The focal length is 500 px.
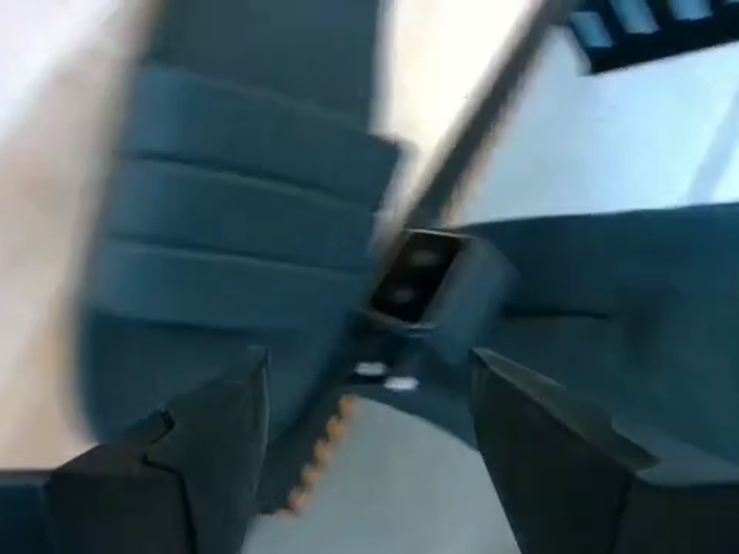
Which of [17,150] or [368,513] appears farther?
[368,513]

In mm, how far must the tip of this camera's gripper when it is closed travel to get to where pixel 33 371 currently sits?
120

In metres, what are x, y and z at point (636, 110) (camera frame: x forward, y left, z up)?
(1.682, -0.855, 0.538)

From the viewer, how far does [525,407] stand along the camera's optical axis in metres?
0.083

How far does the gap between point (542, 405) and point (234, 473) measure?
0.050m

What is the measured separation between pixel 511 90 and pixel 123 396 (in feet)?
0.765

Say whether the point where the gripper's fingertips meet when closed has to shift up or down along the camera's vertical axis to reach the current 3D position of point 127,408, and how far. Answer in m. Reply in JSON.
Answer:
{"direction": "down", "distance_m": 0.027}

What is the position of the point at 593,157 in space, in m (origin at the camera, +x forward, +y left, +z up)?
(1.586, -0.679, 0.364)

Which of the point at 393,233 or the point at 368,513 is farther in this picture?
the point at 368,513

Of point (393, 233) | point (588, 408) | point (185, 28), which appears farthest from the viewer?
point (393, 233)

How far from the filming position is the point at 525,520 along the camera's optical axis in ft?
0.276

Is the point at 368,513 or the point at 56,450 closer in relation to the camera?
the point at 56,450

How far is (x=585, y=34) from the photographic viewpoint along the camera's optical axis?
0.540 meters

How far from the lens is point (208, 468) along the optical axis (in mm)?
66

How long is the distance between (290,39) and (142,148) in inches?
2.97

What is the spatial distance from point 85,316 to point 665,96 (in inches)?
79.66

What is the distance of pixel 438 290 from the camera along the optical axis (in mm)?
191

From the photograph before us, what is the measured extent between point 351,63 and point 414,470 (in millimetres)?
1274

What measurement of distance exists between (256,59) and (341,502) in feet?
3.937

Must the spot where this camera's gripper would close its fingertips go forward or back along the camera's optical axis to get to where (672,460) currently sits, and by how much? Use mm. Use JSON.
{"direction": "back", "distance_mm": 46}

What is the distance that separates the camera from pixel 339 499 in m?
1.202

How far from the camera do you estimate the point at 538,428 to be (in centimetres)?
8.0

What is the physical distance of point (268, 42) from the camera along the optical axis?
0.188 m

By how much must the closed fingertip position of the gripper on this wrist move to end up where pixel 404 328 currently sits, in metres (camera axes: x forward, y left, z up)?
(0.081, -0.013, 0.001)

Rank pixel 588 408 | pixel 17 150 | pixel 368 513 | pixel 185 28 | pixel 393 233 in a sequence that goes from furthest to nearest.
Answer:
pixel 368 513
pixel 393 233
pixel 185 28
pixel 17 150
pixel 588 408

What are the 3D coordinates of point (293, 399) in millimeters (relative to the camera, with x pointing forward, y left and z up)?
(207, 32, -52)

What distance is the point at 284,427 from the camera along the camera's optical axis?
0.209m
